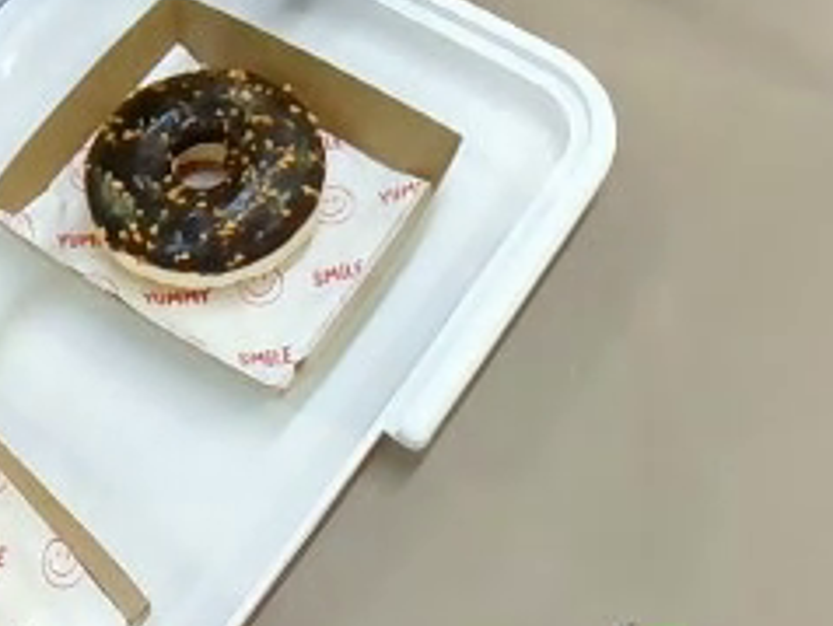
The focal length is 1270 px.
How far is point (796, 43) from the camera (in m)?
0.536
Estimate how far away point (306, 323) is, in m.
0.481
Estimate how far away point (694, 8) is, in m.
0.547
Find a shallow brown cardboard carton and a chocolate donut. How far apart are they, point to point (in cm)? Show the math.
Shallow brown cardboard carton: pixel (355, 106), depth: about 50.6 cm
Chocolate donut: pixel (183, 229), depth: about 47.4 cm
Offset in the image plane: about 8.5 cm
Depth offset = 50.6 - 47.4 = 3.2 cm
Distance = sqrt(offset in the image plane^2 + depth offset^2) = sqrt(8.5^2 + 3.2^2) = 9.1 cm
